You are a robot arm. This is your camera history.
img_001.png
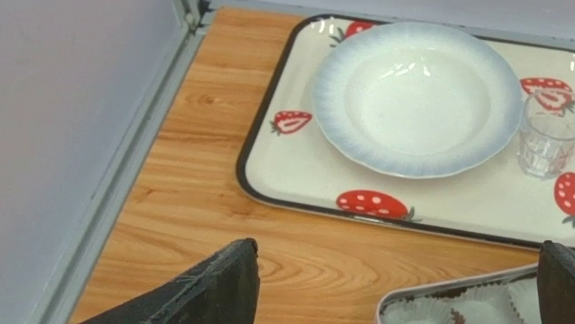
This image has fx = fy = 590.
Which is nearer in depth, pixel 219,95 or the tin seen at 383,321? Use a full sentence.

Measured from the camera, the closer of pixel 219,95 and the tin seen at 383,321 is the tin seen at 383,321.

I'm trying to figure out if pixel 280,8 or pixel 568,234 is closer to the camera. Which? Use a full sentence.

In the depth comparison of pixel 280,8 and pixel 568,234, the closer one is pixel 568,234.

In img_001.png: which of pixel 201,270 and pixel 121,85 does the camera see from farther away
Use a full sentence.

Between pixel 201,270 and pixel 121,85, the object deeper in the scene is pixel 121,85.

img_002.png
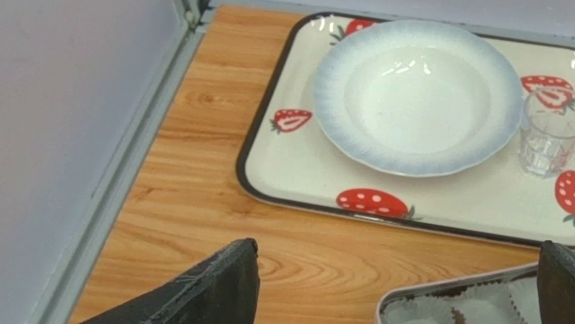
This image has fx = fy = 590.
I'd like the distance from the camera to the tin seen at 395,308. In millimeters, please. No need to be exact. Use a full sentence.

In camera coordinates, the tin seen at 395,308 has a depth of 458 millimeters.

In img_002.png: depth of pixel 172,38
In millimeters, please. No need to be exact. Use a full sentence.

The estimated depth of pixel 172,38 from the camera is 757 millimeters.

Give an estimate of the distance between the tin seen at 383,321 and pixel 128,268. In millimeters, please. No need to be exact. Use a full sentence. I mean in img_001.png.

The real-world distance between the tin seen at 383,321 and pixel 128,268 is approximately 230 millimeters.

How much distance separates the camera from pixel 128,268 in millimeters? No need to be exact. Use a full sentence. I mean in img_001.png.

Along the camera's viewing axis, pixel 128,268 is 542 millimeters out.

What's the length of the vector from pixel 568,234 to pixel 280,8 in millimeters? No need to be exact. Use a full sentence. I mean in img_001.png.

The straight-line distance between pixel 568,234 and pixel 280,8 is 439 millimeters.

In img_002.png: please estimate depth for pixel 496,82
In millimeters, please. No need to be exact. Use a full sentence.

Measured from the camera, pixel 496,82 is 577 millimeters away.

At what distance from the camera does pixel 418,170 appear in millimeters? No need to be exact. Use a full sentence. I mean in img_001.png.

The picture puts pixel 418,170 at a depth of 536 millimeters.

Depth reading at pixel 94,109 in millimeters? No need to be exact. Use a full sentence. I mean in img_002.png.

The distance between the lens and pixel 94,109 is 625 millimeters.

